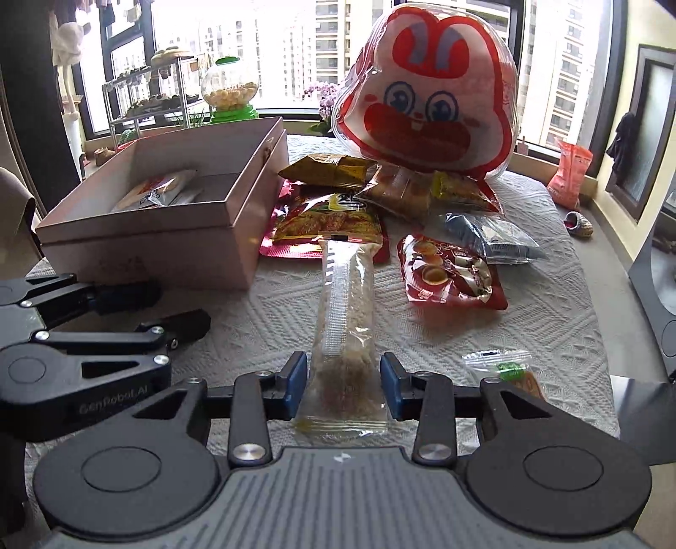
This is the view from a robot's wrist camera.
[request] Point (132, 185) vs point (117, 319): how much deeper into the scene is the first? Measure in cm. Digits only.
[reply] 12.8
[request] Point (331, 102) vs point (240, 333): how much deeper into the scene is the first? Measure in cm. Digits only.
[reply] 127.5
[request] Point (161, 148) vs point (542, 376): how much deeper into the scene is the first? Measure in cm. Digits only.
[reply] 16.4
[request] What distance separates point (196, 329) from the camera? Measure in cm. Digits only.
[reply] 17.3
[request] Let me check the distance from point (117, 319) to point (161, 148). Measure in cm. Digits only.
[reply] 24.6
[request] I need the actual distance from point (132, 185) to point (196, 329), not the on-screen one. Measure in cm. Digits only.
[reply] 27.1
